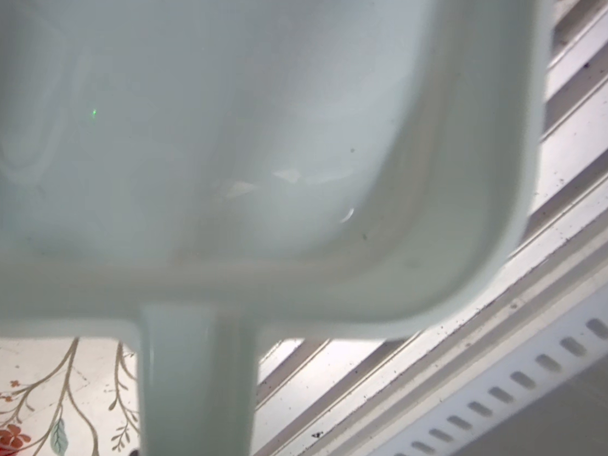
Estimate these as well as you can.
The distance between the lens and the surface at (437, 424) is 20 cm.
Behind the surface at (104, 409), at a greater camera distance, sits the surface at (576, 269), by 3 cm.
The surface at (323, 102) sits 10 cm from the camera.
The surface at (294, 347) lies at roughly 16 cm from the camera.
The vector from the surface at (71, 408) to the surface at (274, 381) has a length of 9 cm.
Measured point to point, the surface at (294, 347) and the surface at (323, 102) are 10 cm apart.
